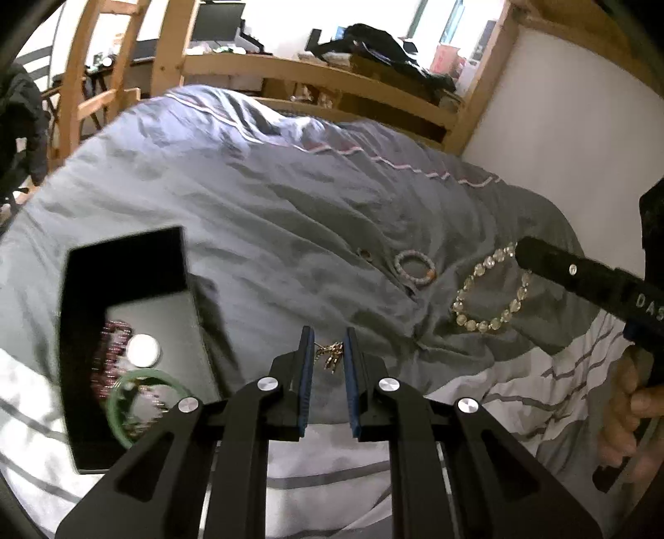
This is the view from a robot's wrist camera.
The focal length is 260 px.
distance camera to the white disc (centimetres) ... 16.7
camera-to-spot at pixel [133, 214] distance (centimetres) ... 22.2
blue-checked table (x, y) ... not found
camera range to the spot at pixel [412, 367] (centimetres) ... 24.2
